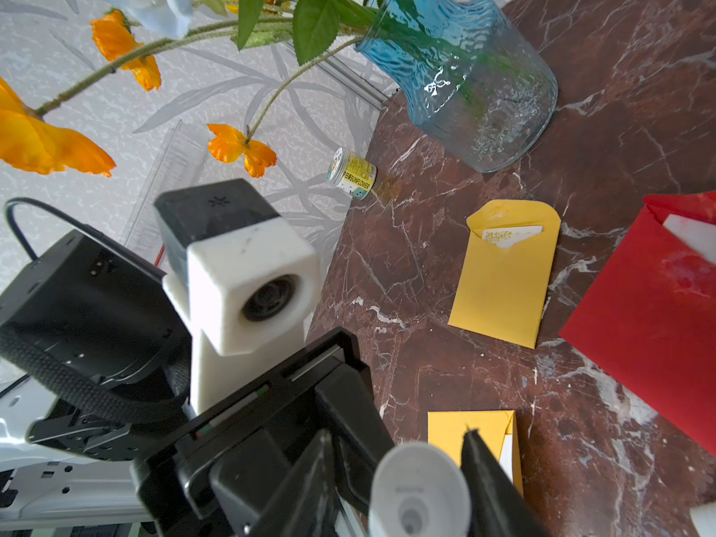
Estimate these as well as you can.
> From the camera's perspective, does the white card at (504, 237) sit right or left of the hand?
right
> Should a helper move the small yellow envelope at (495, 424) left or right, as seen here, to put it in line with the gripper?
left
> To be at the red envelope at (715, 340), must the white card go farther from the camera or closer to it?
closer
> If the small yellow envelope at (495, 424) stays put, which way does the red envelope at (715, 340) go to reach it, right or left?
left
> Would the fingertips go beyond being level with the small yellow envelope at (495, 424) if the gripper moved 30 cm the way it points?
yes
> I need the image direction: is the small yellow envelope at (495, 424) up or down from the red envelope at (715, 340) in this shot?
down
